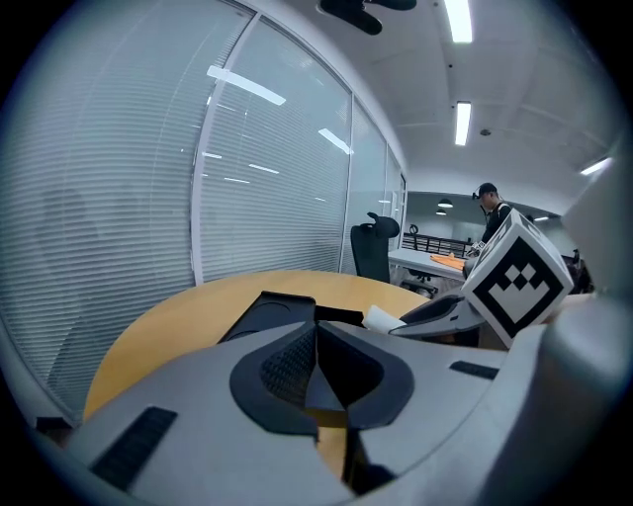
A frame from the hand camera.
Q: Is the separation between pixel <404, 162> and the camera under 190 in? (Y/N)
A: Y.
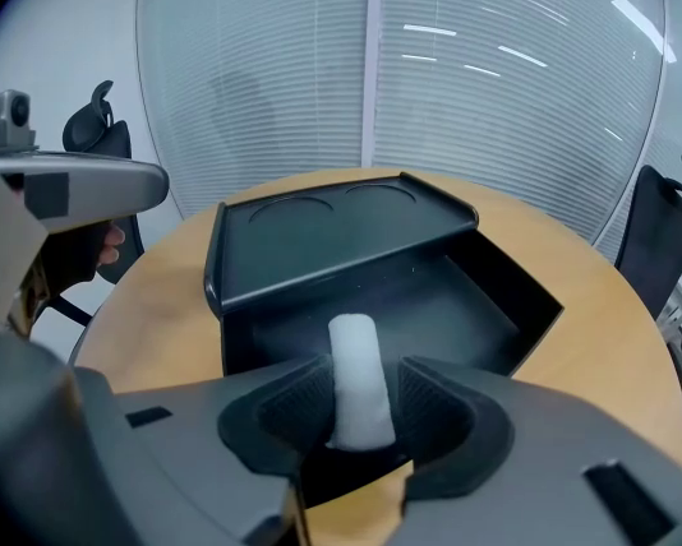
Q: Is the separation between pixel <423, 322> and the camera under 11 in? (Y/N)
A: Y.
